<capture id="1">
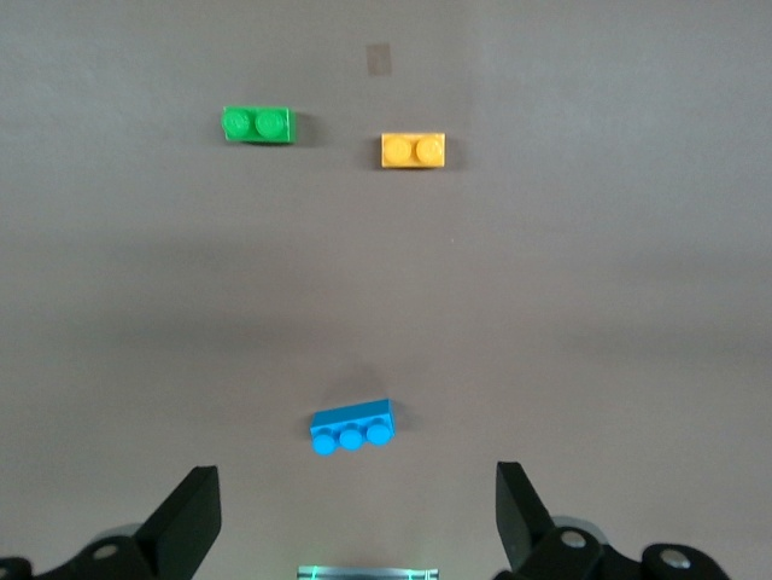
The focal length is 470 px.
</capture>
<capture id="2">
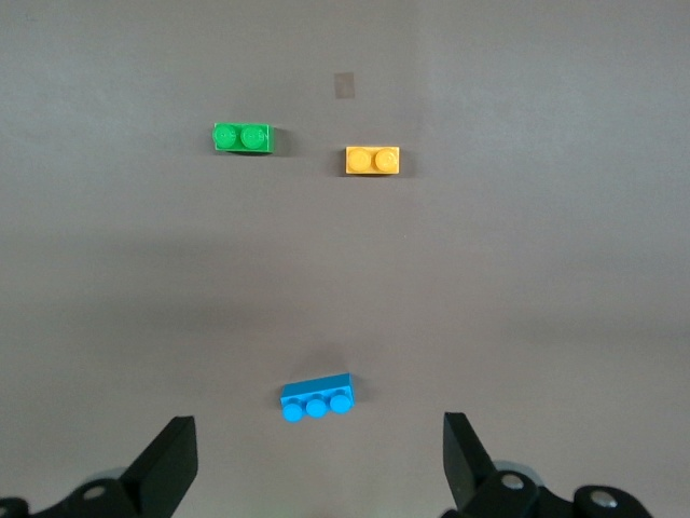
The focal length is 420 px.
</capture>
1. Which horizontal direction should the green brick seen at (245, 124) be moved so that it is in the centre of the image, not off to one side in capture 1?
Right
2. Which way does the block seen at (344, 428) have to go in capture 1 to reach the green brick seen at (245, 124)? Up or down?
Up
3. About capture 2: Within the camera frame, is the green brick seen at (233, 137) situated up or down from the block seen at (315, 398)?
Up
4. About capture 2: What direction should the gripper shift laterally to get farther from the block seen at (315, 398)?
Right
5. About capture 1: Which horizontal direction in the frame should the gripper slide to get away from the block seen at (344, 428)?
Right
